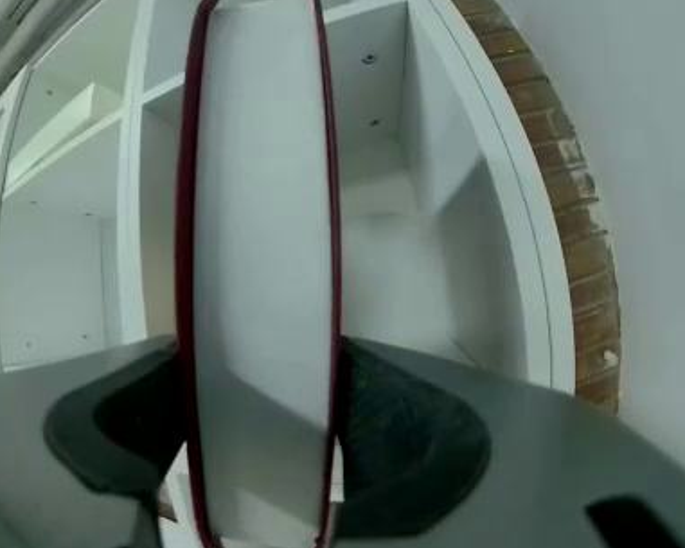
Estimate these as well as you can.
> What's the depth to point (71, 335)?
That's 15.6 in.
> the depth at point (313, 196)?
Estimated at 3.1 in.
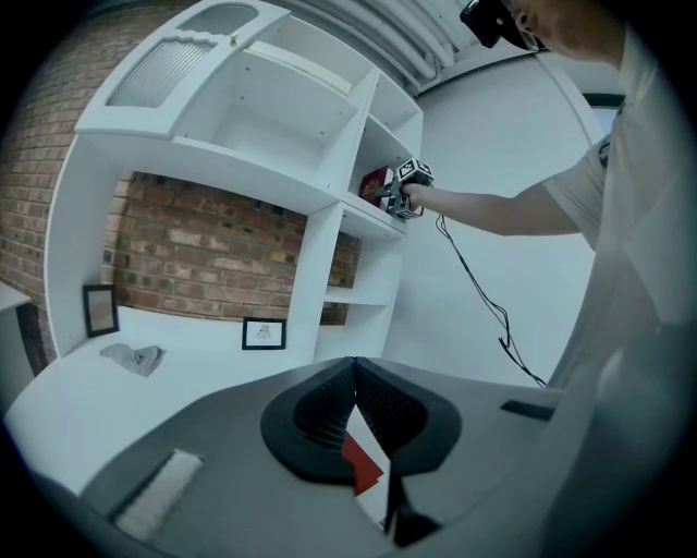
> What's the depth to point (418, 182)?
That's 16.6 in.
> the depth at point (300, 323)?
Estimated at 19.2 in.
